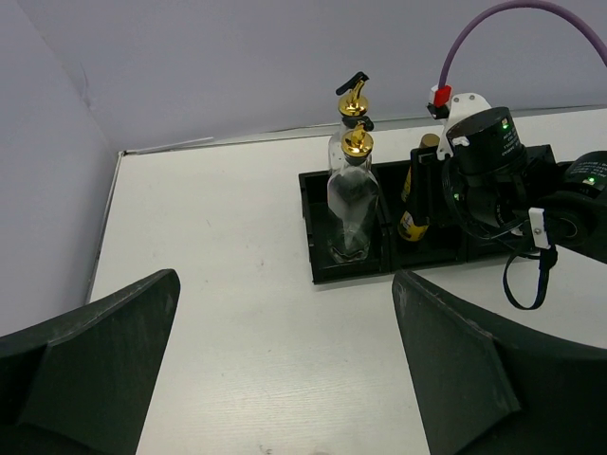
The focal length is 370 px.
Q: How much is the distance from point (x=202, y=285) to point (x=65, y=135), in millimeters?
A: 359
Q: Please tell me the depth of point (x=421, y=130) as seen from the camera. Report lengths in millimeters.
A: 776
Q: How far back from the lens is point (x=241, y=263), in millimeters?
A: 630
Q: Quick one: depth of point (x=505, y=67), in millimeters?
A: 723
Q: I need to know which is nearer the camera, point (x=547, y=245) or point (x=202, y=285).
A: point (x=547, y=245)
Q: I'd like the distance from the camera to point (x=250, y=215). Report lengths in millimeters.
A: 682
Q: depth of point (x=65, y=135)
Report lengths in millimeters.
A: 640
